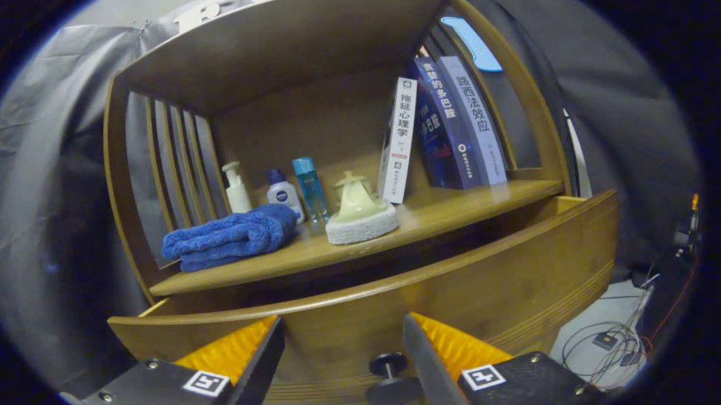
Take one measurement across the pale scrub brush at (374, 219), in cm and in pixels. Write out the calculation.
Real span ≈ 6.0 cm
Opposite edges: (339, 208), (398, 227)
Span in the image = sqrt((398 - 339)^2 + (227 - 208)^2) = 62 px
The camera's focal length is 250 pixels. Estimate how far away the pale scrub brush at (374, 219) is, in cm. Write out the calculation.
Distance = focal length * real span / span in the image = 250 * 6.0 / 62 = 24.2 cm
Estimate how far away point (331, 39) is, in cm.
33.6
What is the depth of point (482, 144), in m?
0.313
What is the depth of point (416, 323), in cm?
12.6
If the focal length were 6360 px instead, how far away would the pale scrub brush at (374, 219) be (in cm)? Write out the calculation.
Distance = focal length * real span / span in the image = 6360 * 6.0 / 62 = 615.5 cm
